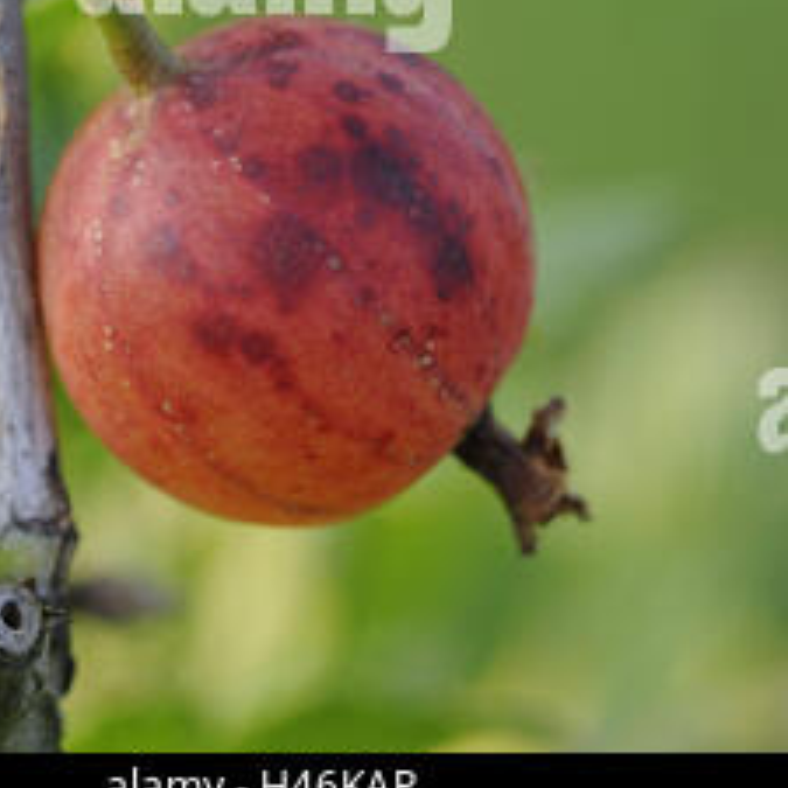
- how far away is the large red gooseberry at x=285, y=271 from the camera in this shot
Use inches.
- roughly 4.4 inches
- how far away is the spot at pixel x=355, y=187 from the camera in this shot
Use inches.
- roughly 4.4 inches
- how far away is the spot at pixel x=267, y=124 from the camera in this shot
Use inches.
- roughly 4.5 inches
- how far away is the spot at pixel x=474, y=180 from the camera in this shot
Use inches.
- roughly 4.5 inches
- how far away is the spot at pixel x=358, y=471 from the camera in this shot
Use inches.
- roughly 4.5 inches
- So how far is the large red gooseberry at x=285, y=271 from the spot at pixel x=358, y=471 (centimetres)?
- roughly 0.8 centimetres
